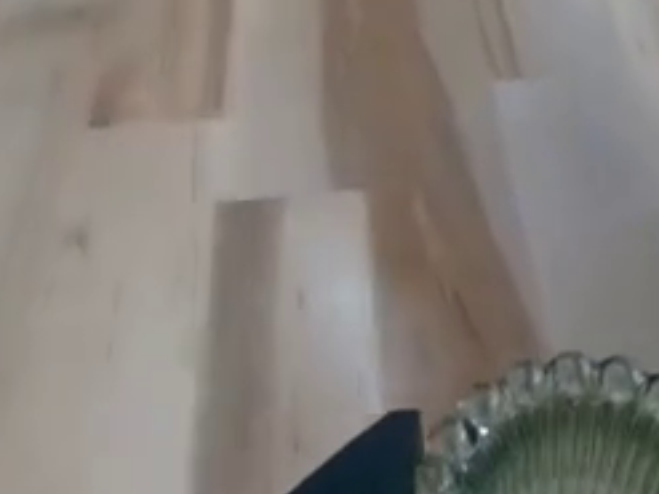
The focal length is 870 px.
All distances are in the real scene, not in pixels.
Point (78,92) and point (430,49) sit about 0.12 meters from each other.
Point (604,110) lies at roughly 0.28 meters from the camera.
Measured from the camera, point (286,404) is 0.22 meters away.
